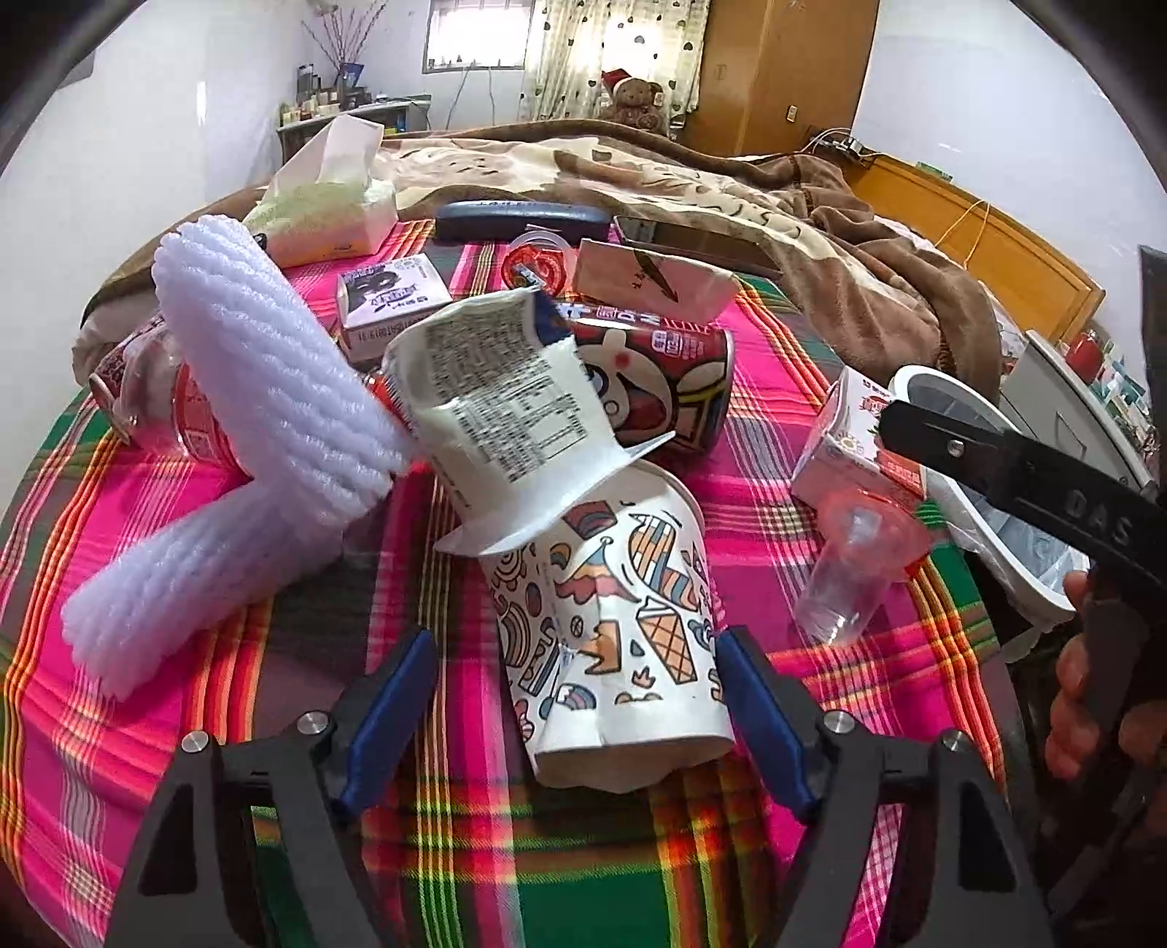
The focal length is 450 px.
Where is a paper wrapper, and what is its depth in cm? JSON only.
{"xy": [602, 607], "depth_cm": 9.8}
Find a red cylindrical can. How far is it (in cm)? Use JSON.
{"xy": [658, 373], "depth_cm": 14.4}
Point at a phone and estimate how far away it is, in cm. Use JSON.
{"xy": [739, 254], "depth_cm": 35.4}
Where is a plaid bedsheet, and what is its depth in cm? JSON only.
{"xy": [475, 854], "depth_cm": 8.6}
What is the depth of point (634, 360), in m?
0.14
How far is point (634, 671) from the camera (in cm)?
9.0
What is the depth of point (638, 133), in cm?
109.7
